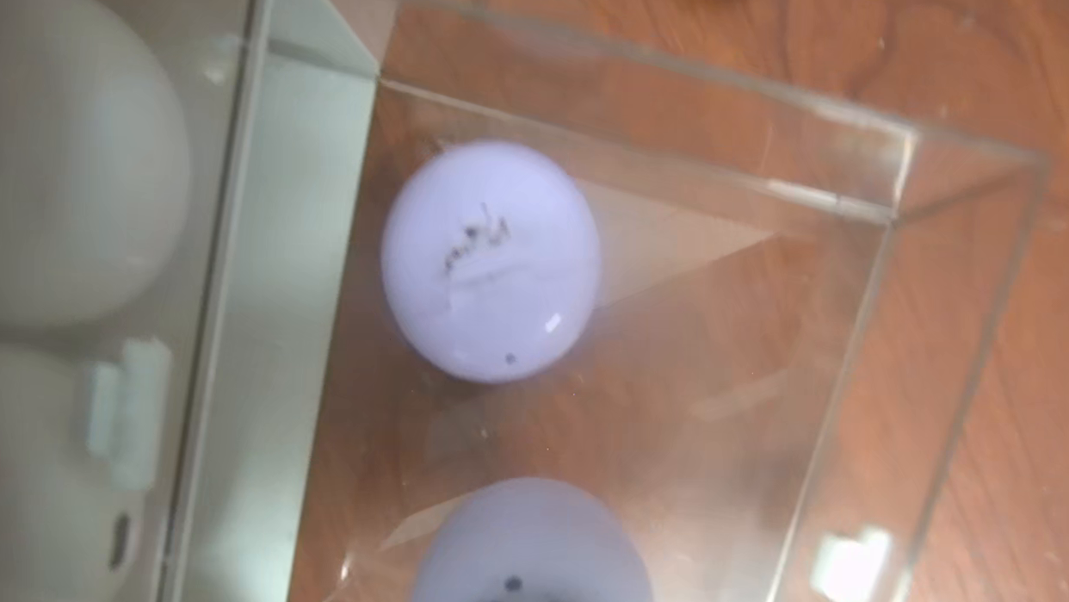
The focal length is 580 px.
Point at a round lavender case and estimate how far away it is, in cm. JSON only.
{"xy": [491, 255], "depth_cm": 12.4}
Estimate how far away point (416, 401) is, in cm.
15.7
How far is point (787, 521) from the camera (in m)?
0.15
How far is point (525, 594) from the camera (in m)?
0.08
